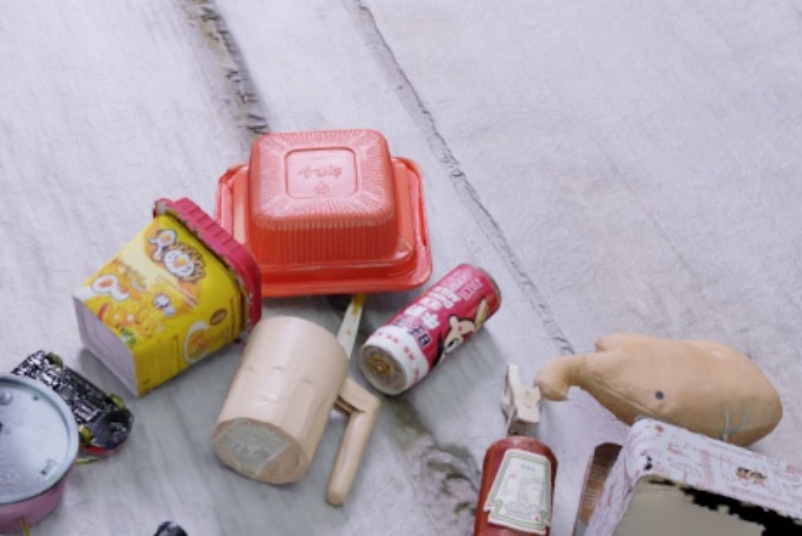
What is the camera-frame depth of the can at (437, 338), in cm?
132.9
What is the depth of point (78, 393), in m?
1.22
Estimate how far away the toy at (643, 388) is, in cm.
126.7
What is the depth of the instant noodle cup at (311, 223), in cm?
136.6
